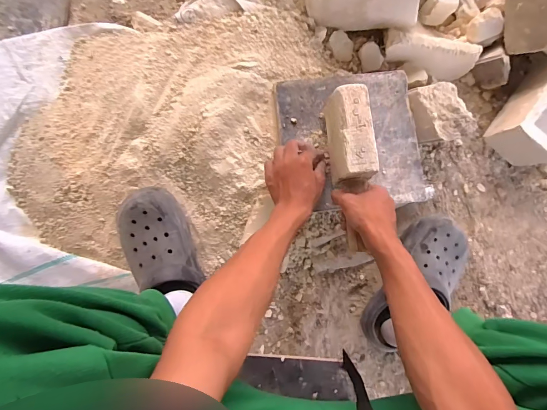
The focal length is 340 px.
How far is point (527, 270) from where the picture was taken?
27.21 inches

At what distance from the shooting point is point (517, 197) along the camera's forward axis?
0.70m

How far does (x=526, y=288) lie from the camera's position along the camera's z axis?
0.69 meters

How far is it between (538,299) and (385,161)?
17.00 inches

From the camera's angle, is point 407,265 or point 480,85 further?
point 480,85

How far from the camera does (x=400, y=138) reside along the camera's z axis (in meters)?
0.62

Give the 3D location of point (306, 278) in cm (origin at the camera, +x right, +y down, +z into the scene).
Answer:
(6.3, 14.3, 66.5)

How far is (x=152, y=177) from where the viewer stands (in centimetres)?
59.4

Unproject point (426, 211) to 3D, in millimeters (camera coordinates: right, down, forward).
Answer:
(309, 14, 694)

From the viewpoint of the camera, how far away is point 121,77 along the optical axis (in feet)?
2.01

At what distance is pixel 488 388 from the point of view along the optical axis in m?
0.32

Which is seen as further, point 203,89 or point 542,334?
point 203,89

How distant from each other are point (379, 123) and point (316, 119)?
0.12 metres

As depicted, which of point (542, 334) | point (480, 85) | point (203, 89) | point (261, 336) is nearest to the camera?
point (542, 334)

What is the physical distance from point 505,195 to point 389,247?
0.43m

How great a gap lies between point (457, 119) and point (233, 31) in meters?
0.43

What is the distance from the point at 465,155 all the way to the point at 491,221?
144 millimetres

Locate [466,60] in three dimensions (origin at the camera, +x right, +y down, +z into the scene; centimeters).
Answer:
(36.1, -27.1, 64.1)

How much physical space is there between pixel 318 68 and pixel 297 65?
43 mm

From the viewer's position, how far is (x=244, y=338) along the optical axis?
333mm

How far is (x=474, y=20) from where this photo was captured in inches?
25.59

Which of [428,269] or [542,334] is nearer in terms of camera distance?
[542,334]

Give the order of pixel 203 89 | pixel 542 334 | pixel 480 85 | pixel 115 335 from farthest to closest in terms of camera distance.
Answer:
pixel 480 85 > pixel 203 89 > pixel 542 334 > pixel 115 335
